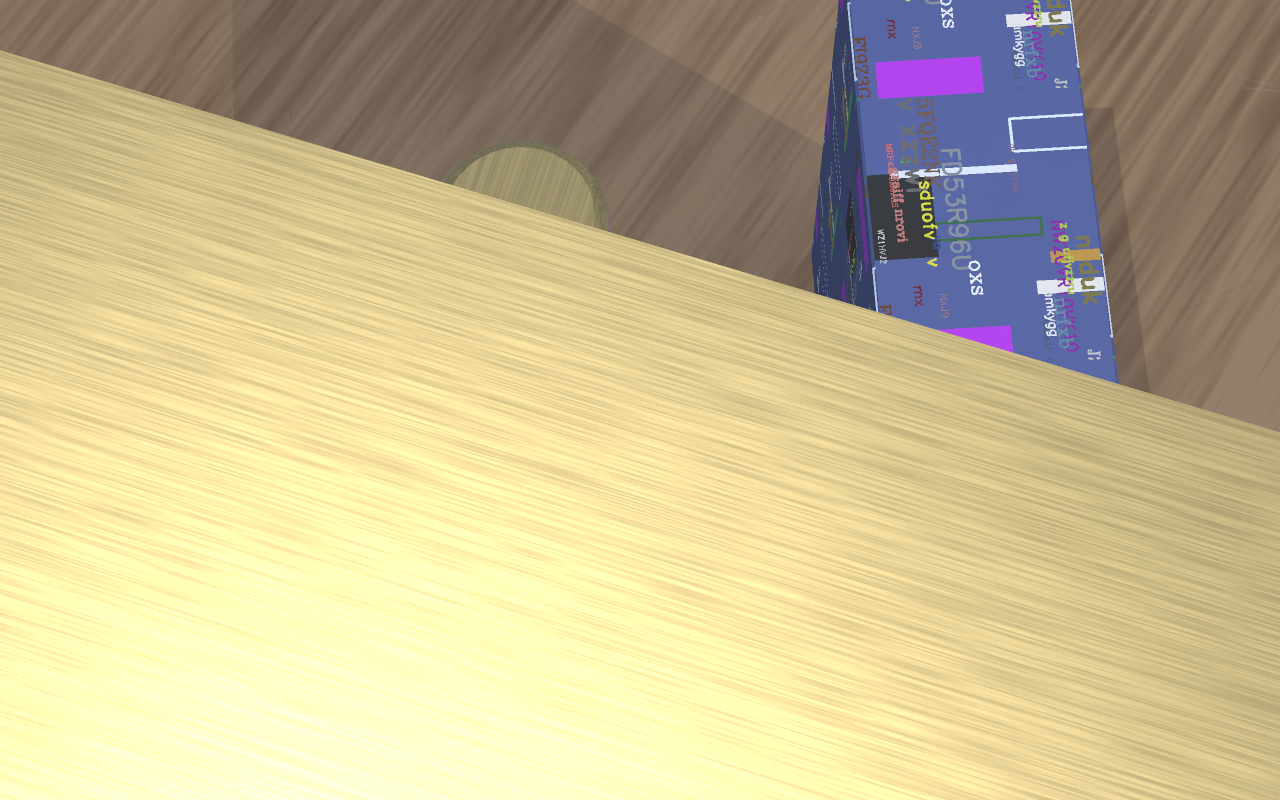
depth from camera for pixel column 1174, row 151
Answer: 1.021 m, roughly.
I'd like the distance from the camera to pixel column 109, row 550.
Answer: 0.392 m, roughly.
Let me check the distance from pixel column 871, row 100 to pixel column 196, row 575.
Answer: They're about 0.437 m apart.
camera to pixel column 416, row 679 distance pls
Answer: Maybe 0.386 m.
Is pixel column 196, row 575 at less than 0.2 m from the camera? True or false?
Answer: False
